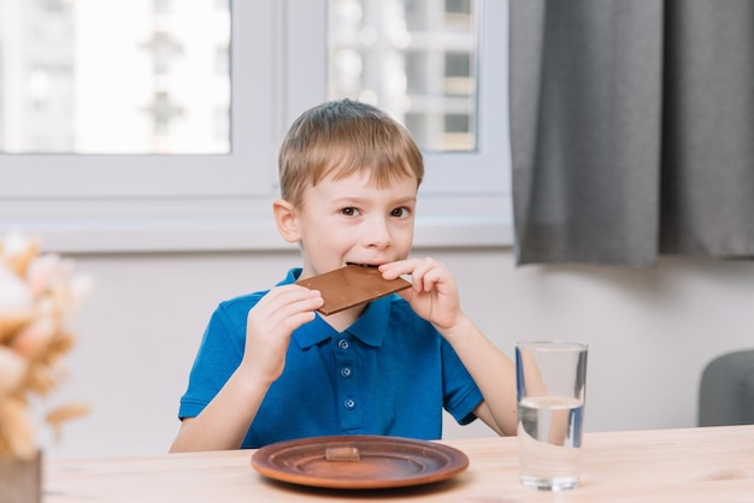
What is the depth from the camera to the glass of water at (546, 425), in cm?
160.8
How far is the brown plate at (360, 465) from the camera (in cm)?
167.7
